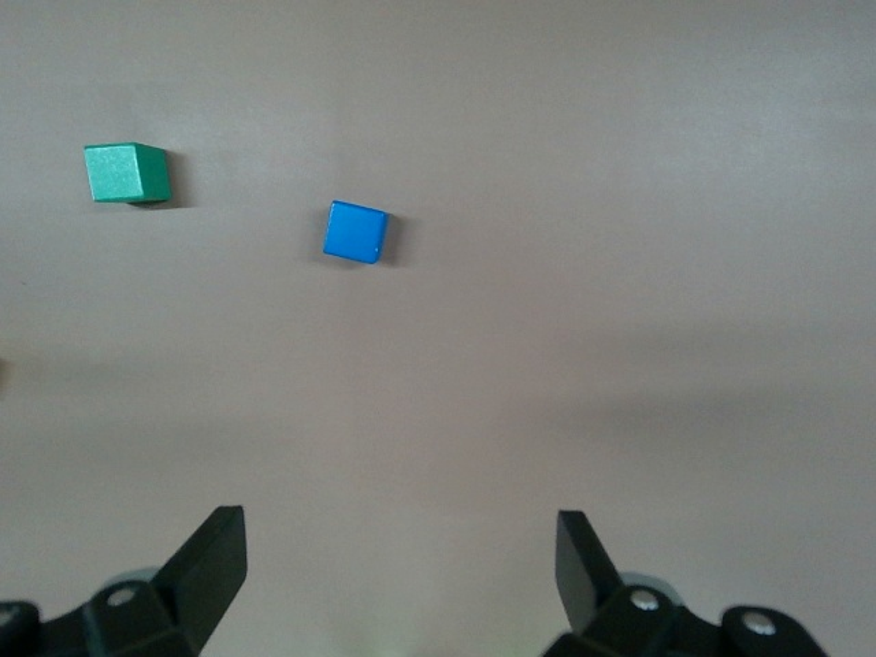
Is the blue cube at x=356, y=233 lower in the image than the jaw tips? No.
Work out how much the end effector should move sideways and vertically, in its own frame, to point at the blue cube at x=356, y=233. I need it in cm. Move the gripper 6.5 cm left and 11.1 cm up.
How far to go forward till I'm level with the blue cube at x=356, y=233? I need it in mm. Estimated 343 mm.
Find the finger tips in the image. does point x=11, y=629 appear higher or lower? In the image, point x=11, y=629 appears lower than the finger tips.
